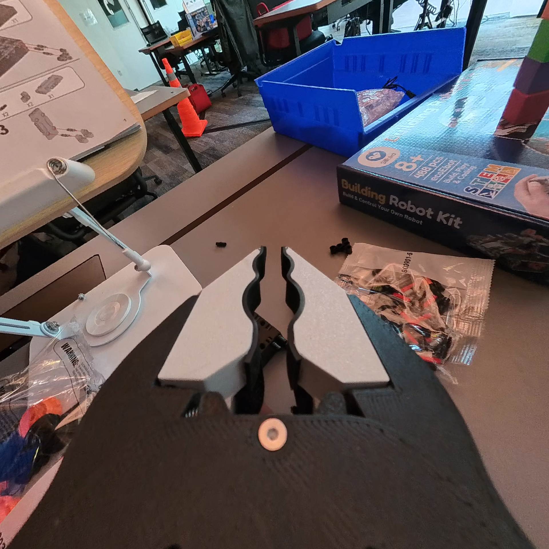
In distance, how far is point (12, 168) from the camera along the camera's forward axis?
0.544 ft

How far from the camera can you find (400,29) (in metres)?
2.77

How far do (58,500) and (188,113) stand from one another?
134.79 inches

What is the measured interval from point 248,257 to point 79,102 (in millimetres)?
198

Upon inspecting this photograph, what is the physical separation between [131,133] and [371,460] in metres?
0.26

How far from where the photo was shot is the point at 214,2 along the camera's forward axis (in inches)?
106.23

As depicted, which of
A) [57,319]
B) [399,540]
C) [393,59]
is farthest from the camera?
[393,59]

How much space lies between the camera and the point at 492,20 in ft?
8.34

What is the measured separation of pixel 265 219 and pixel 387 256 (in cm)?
18.4

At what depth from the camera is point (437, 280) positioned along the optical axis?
8.48 inches

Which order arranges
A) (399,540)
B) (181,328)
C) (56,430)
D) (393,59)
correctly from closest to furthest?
(399,540) → (181,328) → (56,430) → (393,59)

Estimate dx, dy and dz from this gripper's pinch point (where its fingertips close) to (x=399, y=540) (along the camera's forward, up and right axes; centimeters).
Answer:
(-11.5, -5.8, 2.0)

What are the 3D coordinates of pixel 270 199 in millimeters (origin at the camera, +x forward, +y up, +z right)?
(382, 125, -6)

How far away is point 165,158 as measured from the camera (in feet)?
8.93

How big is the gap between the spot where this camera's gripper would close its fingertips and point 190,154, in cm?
198.0

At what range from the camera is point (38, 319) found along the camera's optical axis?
352 mm

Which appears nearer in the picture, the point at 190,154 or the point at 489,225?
the point at 489,225

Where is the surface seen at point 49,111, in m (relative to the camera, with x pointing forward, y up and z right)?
(0.175, 0.124, -0.171)

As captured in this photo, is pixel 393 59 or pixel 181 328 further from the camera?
pixel 393 59

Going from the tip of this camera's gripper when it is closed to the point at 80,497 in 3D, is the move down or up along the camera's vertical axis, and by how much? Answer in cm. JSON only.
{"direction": "down", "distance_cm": 5.5}

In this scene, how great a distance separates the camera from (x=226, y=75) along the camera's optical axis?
432.8 centimetres

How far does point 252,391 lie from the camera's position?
201mm

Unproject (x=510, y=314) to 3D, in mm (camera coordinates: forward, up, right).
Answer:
(191, -34, 196)

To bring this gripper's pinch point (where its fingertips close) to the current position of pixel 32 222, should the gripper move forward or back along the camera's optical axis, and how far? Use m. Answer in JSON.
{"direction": "forward", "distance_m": 0.024}

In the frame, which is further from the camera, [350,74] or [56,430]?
[350,74]

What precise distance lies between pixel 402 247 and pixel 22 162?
34.4 centimetres
